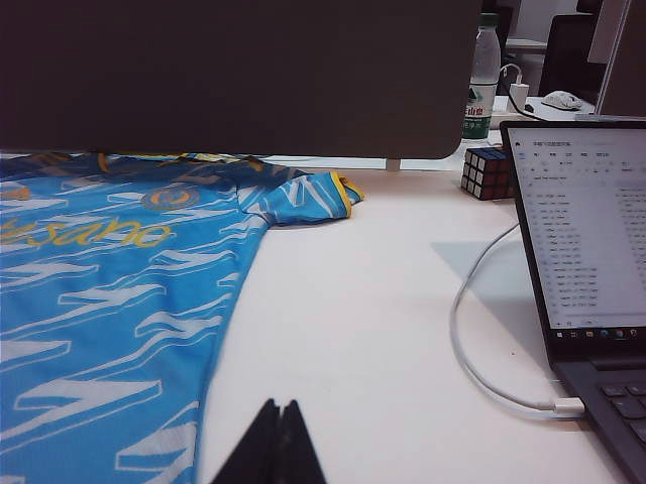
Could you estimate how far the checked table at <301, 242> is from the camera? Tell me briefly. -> I don't see any checked table in this image.
Find any table and give the pixel. -> <362, 303>
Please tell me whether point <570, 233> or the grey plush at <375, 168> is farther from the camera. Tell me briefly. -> No grey plush in view, so I can't say.
I'd like the distance from the camera to point <212, 429>. Tell me briefly. -> Roughly 29.3 cm.
I'd like to know the distance between point <631, 152> and point <338, 294>. Tell me briefly. -> Approximately 27.0 cm.
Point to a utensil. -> I don't see a utensil.
